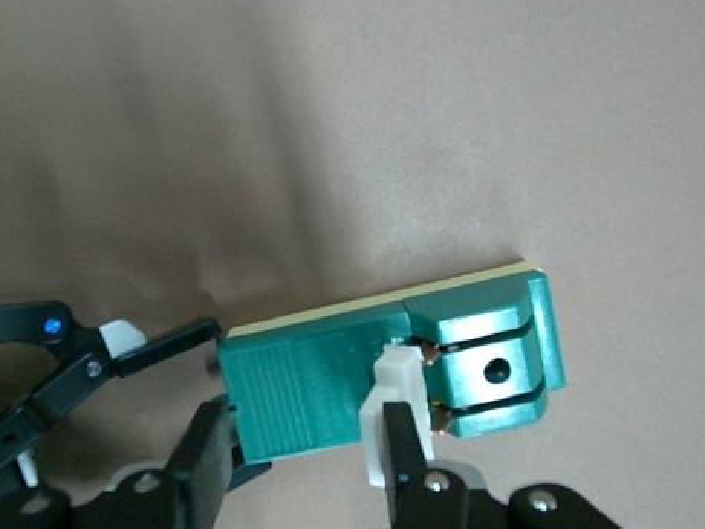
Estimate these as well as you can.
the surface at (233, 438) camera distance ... 9.0in.
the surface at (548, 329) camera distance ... 8.4in.
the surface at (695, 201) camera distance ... 9.3in.
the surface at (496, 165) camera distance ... 9.1in.
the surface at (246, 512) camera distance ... 9.8in.
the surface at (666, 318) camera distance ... 9.6in.
